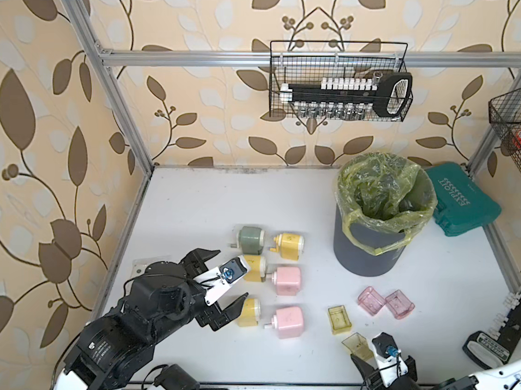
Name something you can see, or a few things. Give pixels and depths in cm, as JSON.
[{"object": "pink transparent shavings tray", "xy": [369, 298], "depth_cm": 91.4}, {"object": "grey trash bin", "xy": [361, 261], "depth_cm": 98.1}, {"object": "green plastic bin liner", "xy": [383, 198], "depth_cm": 90.5}, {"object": "green plastic tool case", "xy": [464, 205], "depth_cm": 105.6}, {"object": "socket set holder black", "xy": [386, 95], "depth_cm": 84.8}]
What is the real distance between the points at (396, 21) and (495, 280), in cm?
76.0
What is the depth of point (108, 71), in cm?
96.0
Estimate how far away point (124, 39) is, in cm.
91.1
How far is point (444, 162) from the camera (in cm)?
123.1
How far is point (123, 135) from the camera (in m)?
1.120
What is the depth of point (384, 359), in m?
0.585
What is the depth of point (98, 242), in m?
0.968
